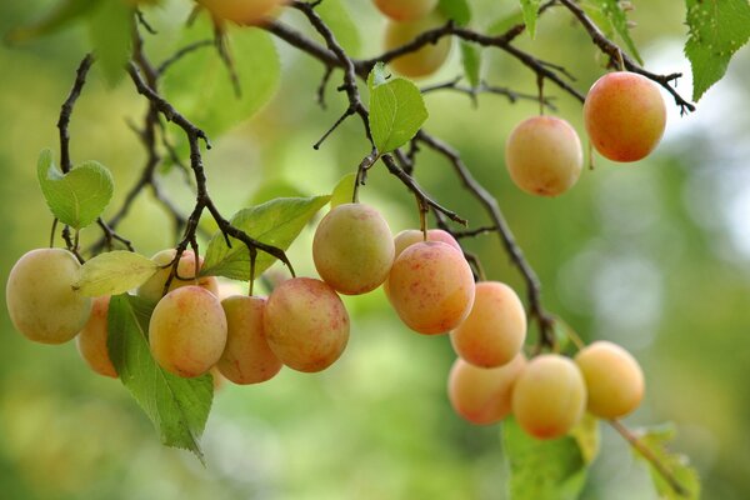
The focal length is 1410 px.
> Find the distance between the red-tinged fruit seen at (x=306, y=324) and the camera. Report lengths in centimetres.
43.5
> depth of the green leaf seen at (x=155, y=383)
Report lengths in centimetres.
46.7
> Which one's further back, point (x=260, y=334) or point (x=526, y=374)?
point (x=526, y=374)
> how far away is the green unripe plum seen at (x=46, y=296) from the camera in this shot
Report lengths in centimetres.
45.4
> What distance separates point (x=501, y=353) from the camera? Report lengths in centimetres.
51.9
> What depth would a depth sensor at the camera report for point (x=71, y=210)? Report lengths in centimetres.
45.9
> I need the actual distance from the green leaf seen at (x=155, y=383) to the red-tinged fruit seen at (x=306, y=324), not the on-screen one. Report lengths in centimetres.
6.4
